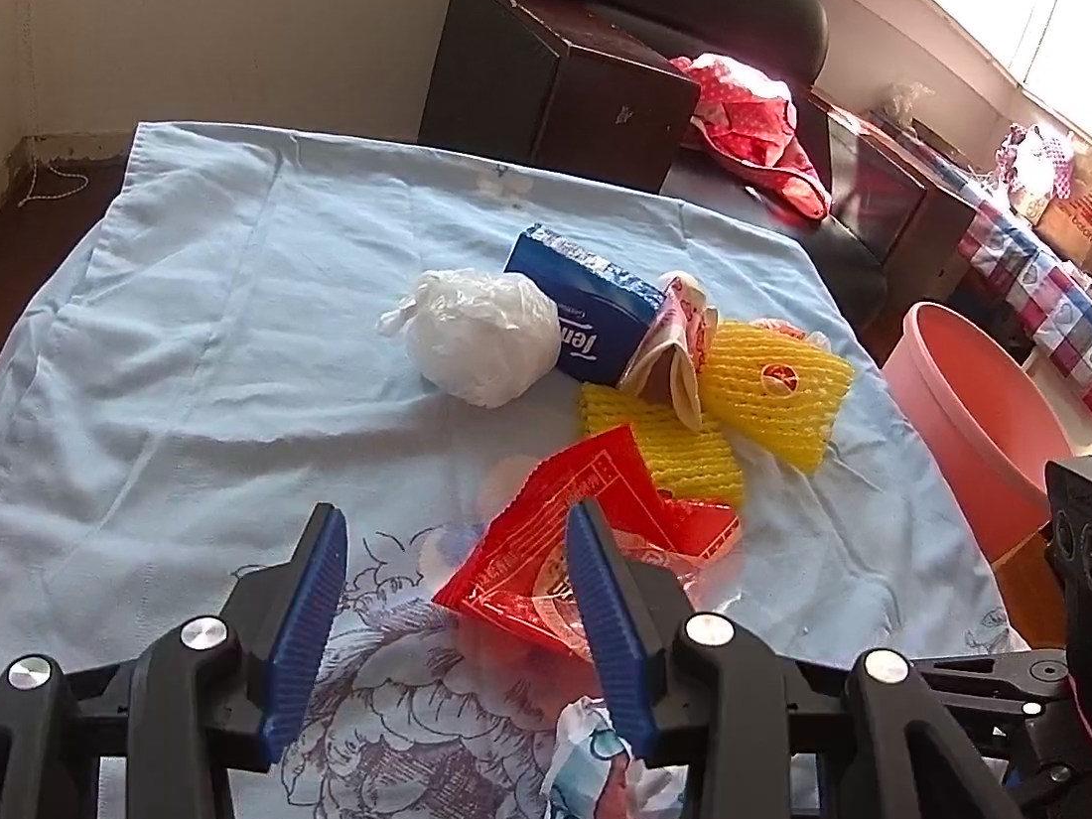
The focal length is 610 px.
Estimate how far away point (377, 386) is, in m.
0.263
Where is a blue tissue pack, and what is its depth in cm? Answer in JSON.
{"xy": [606, 306], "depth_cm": 27.0}
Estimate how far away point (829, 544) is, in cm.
24.9
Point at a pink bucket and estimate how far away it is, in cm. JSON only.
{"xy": [970, 386], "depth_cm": 43.1}
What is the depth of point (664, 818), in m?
0.123
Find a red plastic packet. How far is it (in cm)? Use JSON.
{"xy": [512, 584], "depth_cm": 18.6}
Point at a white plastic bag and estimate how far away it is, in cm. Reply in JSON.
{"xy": [478, 333], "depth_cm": 23.5}
